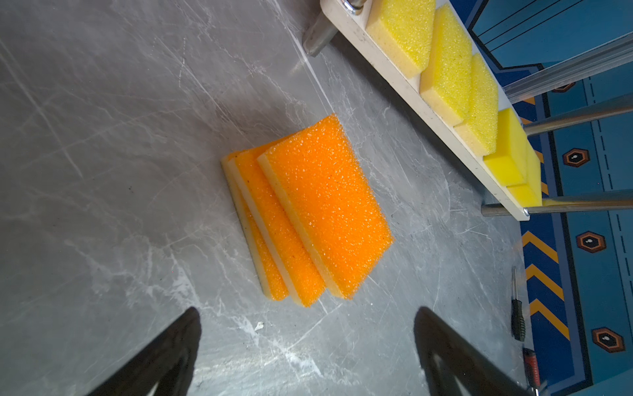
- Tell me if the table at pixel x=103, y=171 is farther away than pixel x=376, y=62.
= no
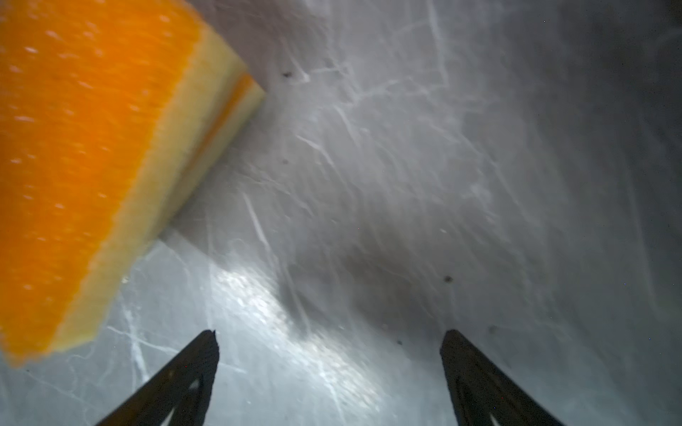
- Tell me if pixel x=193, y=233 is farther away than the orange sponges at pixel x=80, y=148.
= yes
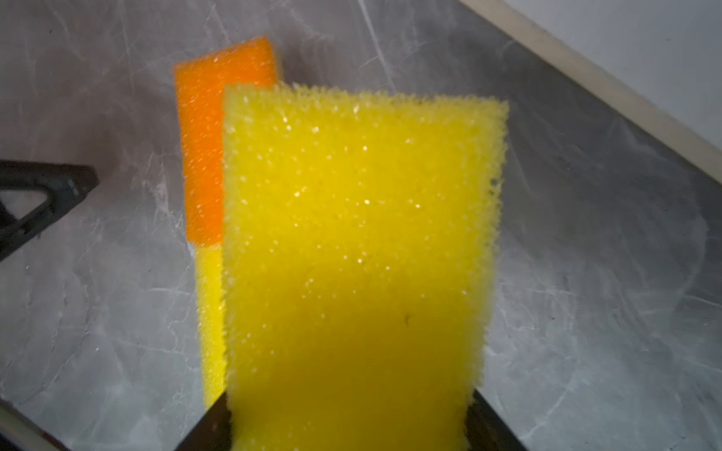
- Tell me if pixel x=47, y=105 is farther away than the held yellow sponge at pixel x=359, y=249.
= yes
